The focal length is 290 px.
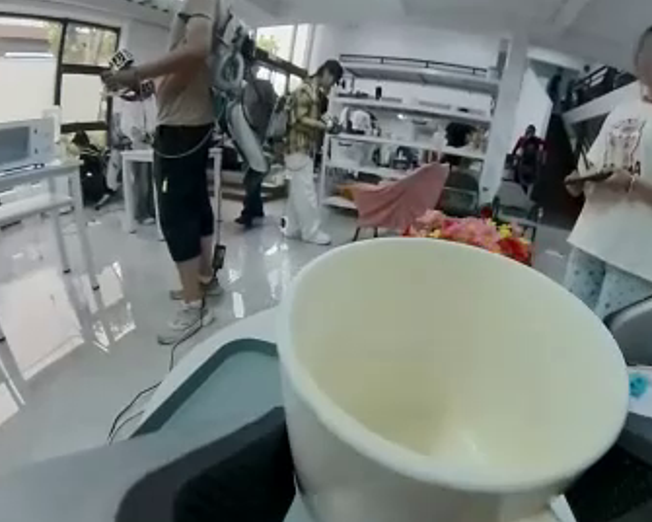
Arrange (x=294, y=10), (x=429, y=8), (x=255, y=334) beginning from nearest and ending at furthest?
(x=255, y=334)
(x=429, y=8)
(x=294, y=10)

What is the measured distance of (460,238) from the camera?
0.978ft

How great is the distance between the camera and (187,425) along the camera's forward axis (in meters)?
0.27

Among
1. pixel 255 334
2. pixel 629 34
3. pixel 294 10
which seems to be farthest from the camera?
pixel 294 10

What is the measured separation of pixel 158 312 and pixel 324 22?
4.03 m

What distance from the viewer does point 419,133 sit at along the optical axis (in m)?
3.09

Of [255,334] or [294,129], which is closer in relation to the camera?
[255,334]

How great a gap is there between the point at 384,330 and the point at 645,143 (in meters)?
1.12

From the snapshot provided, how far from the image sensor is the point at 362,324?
11.3 centimetres

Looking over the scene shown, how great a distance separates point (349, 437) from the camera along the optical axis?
0.06m

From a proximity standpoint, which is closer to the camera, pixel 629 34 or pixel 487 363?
pixel 487 363

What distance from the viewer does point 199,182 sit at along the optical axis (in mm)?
1463

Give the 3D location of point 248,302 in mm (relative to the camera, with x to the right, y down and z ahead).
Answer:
(-466, 244, 1813)

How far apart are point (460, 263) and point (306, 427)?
0.255ft

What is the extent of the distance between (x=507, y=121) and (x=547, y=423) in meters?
3.66

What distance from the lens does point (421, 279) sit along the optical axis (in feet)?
0.36

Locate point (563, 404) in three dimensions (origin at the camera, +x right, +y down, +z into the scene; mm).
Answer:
(79, 52, 74)

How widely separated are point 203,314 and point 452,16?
4.05 meters

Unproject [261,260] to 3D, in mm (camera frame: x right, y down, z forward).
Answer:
(-501, -8, 2391)

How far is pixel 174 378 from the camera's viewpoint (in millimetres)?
310

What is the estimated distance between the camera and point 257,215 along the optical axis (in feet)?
10.75

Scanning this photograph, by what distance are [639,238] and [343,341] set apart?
1.05 meters

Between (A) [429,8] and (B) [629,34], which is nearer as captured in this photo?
(B) [629,34]
